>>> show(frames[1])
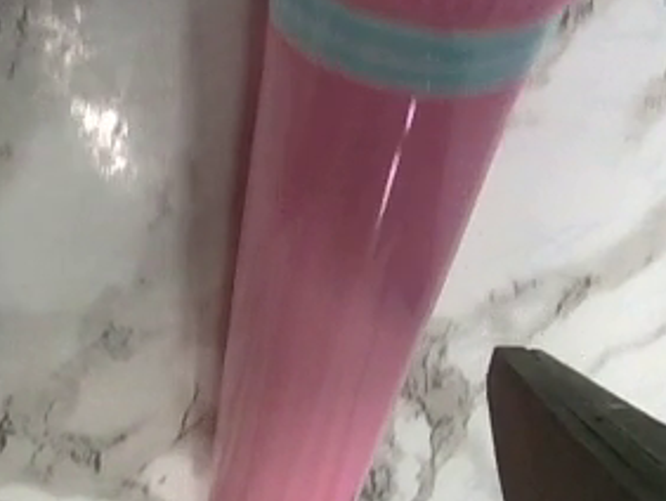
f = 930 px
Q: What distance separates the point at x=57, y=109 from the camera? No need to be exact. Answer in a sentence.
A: It's roughly 13 centimeters from the lens.
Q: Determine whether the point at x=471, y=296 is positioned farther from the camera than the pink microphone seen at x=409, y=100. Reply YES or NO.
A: YES
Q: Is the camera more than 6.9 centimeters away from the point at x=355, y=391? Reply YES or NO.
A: YES
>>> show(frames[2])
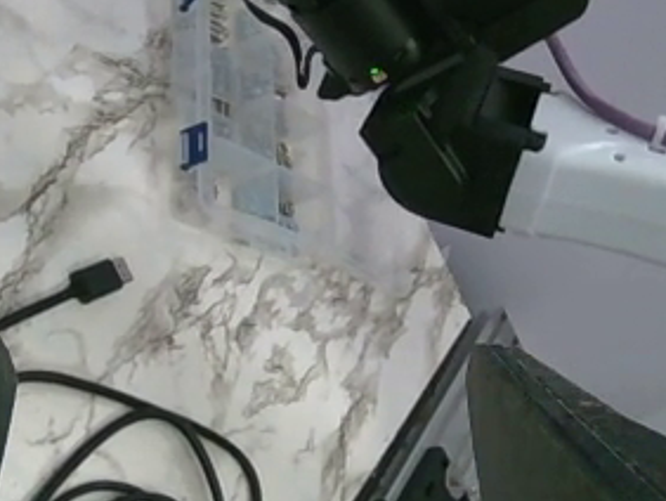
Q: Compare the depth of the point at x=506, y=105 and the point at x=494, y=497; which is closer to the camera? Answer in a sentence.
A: The point at x=494, y=497 sits closer.
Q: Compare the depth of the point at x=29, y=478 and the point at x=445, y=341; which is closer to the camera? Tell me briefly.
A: the point at x=29, y=478
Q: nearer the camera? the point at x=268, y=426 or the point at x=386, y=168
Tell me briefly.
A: Closer: the point at x=386, y=168
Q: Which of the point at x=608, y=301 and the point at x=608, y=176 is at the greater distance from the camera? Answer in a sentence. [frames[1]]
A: That's the point at x=608, y=301.
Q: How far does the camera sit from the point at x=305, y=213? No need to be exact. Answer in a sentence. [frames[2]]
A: The point at x=305, y=213 sits about 69 centimeters away.
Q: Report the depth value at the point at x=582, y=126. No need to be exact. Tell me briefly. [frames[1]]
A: Roughly 19 centimeters from the viewpoint.
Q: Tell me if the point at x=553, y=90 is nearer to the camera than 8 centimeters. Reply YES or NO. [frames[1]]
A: NO
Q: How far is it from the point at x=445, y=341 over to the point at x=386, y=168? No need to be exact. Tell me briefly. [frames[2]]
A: Estimated: 44 centimeters.
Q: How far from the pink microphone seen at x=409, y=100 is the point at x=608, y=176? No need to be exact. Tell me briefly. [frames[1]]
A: Roughly 9 centimeters in a straight line.
